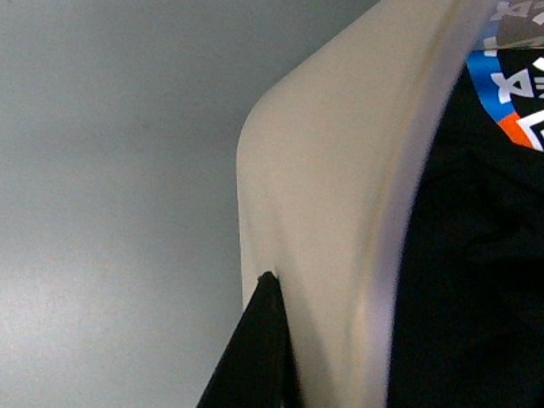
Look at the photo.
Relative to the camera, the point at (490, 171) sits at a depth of 27.4 cm.
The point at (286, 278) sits 9.2 cm from the camera.
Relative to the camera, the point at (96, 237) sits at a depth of 32.1 cm.
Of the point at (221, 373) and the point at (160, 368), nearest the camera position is the point at (221, 373).
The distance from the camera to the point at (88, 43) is 31.6 cm.
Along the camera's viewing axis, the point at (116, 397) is 32.7 cm out.
